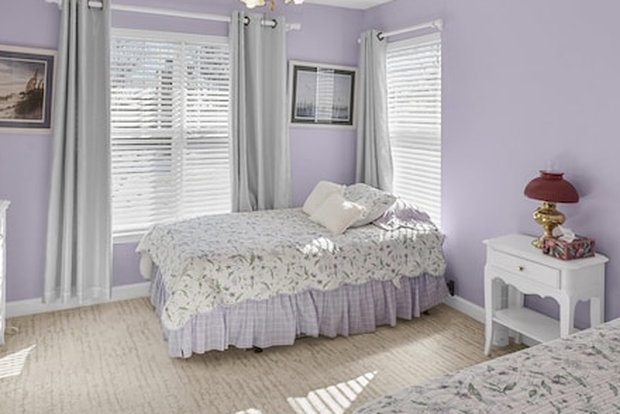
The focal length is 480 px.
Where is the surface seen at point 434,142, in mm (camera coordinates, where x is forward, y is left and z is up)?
(4238, -1055, 556)

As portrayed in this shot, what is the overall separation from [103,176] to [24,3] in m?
1.41

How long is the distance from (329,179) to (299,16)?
160cm

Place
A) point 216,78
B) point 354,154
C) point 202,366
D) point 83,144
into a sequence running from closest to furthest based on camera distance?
point 202,366
point 83,144
point 216,78
point 354,154

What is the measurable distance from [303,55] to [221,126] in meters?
1.07

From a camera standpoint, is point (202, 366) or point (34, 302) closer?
point (202, 366)

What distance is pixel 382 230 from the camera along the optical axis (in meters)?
3.76

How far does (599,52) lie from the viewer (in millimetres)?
3009

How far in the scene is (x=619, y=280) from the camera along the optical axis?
302 cm

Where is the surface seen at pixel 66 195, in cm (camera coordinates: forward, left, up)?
(351, 187, 9)

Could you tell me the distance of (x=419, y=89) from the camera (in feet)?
14.2

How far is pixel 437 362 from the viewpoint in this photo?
319cm

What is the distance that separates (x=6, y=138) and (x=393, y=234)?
3.02 metres

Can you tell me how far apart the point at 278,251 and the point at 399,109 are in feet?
6.90

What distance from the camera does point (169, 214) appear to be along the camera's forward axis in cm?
411

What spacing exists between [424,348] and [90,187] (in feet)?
8.99

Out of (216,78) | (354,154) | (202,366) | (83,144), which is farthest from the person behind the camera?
(354,154)

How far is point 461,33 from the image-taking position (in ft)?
12.6

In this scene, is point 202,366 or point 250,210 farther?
point 250,210

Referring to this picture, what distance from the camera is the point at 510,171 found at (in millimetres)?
3569

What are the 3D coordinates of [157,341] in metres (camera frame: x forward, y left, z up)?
(3.24, 1.06, -0.92)

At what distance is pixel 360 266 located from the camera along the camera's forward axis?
3468 millimetres

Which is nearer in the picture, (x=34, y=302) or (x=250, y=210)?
(x=34, y=302)
